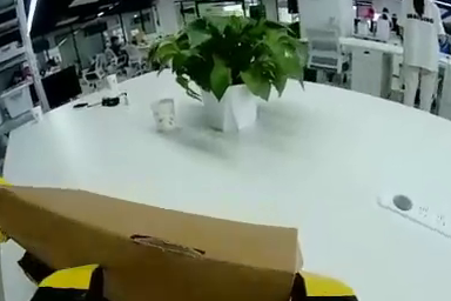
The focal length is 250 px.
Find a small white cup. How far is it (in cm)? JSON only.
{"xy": [163, 116], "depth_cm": 69.0}
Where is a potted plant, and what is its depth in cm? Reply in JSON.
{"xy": [230, 60], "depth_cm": 52.6}
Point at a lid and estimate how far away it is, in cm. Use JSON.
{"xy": [148, 248], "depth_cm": 10.4}
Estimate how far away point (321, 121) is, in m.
0.62
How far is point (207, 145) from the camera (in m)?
0.60
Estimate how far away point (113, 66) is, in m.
5.23
